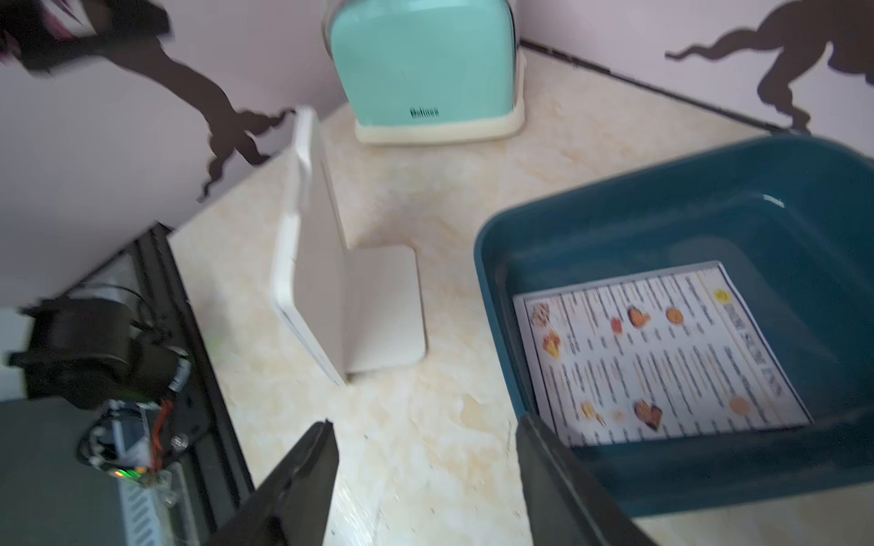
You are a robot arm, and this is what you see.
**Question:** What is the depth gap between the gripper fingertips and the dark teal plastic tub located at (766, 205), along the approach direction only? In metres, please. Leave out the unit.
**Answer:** 0.260

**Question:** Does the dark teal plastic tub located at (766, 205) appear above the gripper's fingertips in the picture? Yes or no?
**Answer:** yes

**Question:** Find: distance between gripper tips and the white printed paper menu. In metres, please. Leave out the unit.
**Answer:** 0.296

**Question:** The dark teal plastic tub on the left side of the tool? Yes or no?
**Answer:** no

